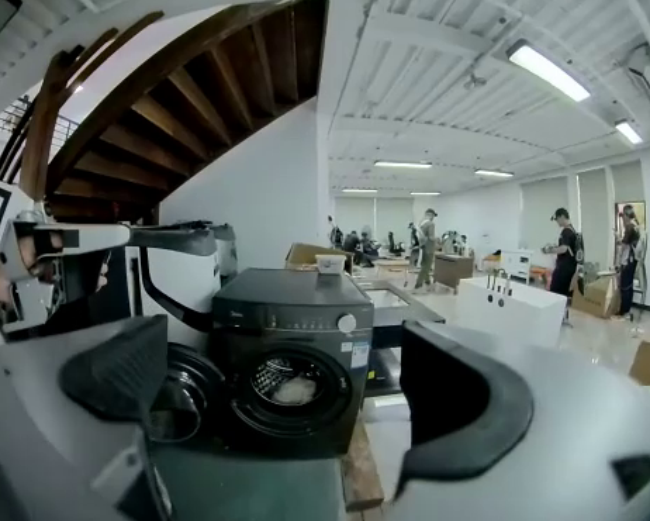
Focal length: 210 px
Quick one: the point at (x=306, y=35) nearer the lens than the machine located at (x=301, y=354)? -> no
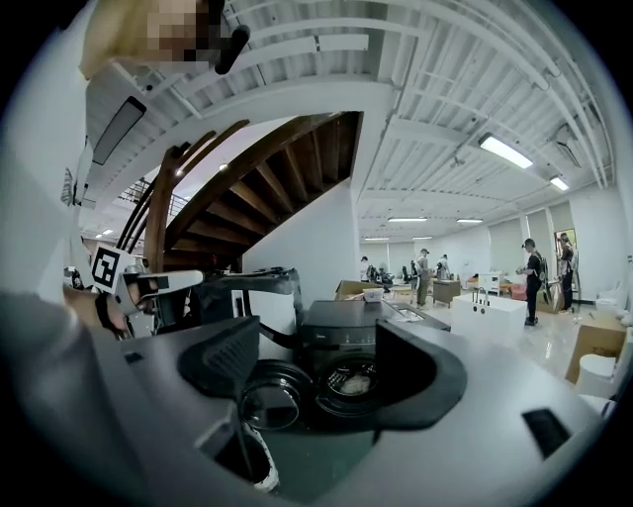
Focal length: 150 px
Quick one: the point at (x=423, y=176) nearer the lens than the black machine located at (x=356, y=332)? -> no
